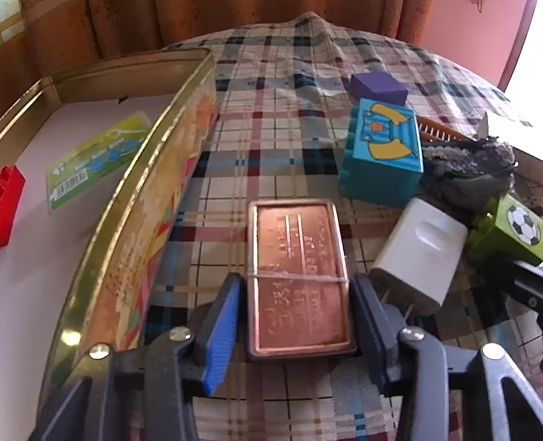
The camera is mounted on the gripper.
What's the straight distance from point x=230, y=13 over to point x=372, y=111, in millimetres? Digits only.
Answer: 513
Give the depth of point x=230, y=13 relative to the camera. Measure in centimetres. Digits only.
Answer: 47.1
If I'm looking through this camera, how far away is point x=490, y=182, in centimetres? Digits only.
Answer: 11.5
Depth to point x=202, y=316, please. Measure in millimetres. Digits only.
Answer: 93
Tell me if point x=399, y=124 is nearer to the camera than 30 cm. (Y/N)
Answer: Y.
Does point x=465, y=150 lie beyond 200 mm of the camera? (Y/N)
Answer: N.
